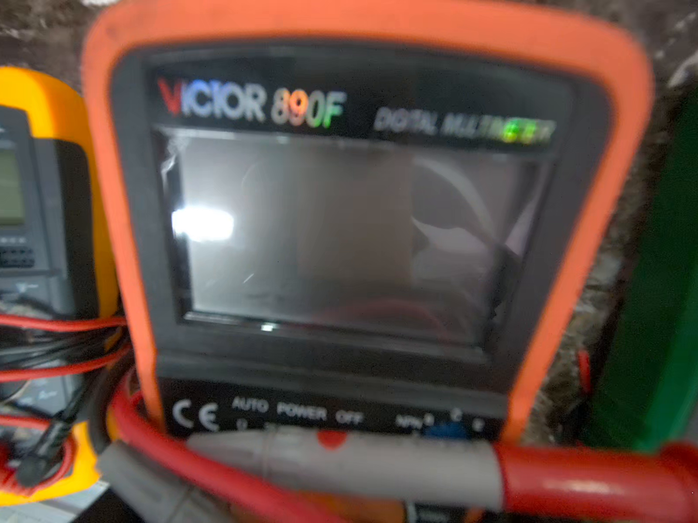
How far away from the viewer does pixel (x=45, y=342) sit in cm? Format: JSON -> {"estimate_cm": 8.7}
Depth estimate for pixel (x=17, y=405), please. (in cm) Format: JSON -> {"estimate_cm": 8.9}
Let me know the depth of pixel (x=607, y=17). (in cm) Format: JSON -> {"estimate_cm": 9.6}
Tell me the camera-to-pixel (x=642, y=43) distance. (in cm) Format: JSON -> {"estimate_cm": 9.7}
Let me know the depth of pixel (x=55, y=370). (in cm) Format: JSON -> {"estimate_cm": 8.6}
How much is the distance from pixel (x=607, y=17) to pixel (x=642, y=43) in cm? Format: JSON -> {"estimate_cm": 1.3}
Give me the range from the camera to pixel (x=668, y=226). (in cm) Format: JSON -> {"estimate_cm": 9.6}
